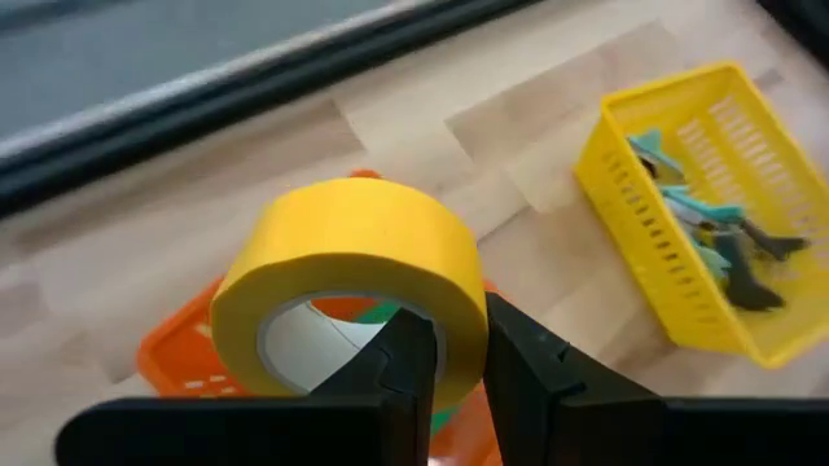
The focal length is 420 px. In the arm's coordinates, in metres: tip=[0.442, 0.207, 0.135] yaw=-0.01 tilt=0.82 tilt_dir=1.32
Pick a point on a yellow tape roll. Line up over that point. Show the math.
Yellow tape roll: pixel (355, 237)
Going straight down, the gripper lands at: (457, 310)
Gap right in the picture: about -0.029 m
Gap up in the picture: about 0.006 m
Picture right, in the arm's axes = (cos(yaw), sin(yaw)) = (cos(-0.01), sin(-0.01)) = (1.000, -0.010)
Picture up, in the arm's axes = (-sin(yaw), cos(yaw)) = (0.010, 1.000)
Move = gap right * picture right + gap up * picture up = -0.029 * (1.000, -0.010) + 0.006 * (0.010, 1.000) = (-0.029, 0.006) m
New position = tip + move = (0.442, 0.207) + (-0.029, 0.006) = (0.413, 0.213) m
Length of the move = sqrt((-0.029)^2 + 0.006^2) = 0.030 m
Lined up already (within 0.02 m)? 0.030 >= 0.02, so no
